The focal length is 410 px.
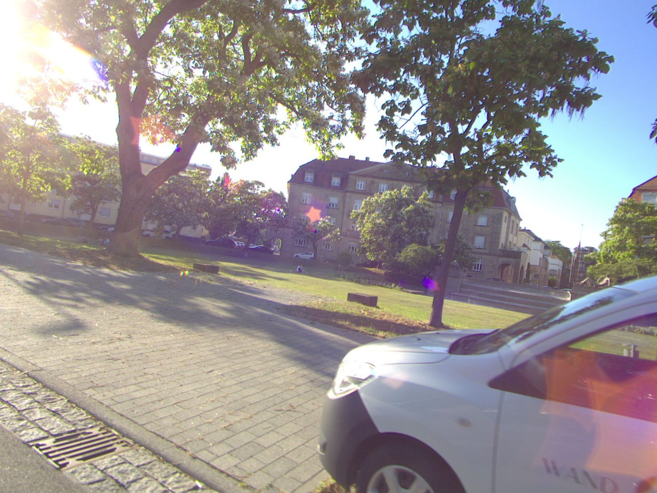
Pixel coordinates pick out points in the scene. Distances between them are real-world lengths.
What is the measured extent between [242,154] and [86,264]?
7710mm

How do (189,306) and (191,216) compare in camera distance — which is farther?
(191,216)

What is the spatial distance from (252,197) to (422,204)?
25554mm

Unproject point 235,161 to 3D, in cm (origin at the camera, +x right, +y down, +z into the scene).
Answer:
(-330, -291, 1478)

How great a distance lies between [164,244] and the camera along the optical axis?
58051mm

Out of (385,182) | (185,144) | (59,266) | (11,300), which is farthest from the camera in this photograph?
(385,182)

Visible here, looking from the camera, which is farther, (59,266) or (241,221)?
(241,221)

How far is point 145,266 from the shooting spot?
13.6 metres

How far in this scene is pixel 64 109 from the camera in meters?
16.6

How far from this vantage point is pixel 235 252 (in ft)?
194

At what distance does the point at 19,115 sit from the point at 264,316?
18053 mm

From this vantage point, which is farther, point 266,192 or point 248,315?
point 266,192

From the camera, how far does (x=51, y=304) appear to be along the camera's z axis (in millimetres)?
7141

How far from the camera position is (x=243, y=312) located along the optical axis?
812cm

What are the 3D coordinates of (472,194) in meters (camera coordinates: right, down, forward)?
(3.53, -1.22, 9.74)

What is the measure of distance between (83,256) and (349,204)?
6762cm

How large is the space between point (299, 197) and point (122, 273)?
6941cm

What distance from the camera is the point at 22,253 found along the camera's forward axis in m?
14.0

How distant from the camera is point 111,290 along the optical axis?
9.17 meters

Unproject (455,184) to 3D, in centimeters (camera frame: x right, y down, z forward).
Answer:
(244, -113, 761)

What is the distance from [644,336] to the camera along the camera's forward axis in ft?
5.36

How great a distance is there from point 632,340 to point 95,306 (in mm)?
7881

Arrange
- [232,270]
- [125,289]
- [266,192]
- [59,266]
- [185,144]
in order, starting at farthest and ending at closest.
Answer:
[266,192] > [232,270] > [185,144] > [59,266] > [125,289]
